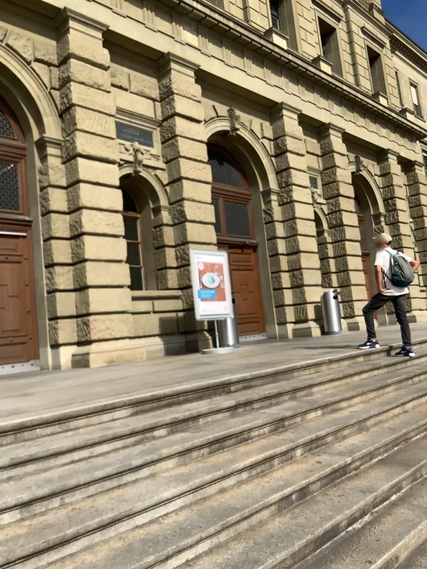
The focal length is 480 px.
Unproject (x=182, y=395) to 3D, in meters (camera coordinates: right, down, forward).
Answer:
(-0.27, 1.03, 4.22)

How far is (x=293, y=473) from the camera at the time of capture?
133 inches

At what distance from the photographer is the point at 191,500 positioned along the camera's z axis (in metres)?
2.85

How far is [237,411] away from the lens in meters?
4.13

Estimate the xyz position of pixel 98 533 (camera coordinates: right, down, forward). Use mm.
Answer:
(-587, 1306, 2449)

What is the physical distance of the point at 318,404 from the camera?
453cm

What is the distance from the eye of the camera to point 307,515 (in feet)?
9.64

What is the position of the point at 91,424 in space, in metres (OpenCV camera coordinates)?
(-0.87, 1.04, 3.42)

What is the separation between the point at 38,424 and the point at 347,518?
2.12 m

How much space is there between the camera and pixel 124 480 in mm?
2873

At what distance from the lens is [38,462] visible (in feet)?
9.36

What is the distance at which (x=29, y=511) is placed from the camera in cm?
247

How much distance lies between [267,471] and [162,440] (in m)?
0.76

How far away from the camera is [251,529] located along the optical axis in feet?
9.06
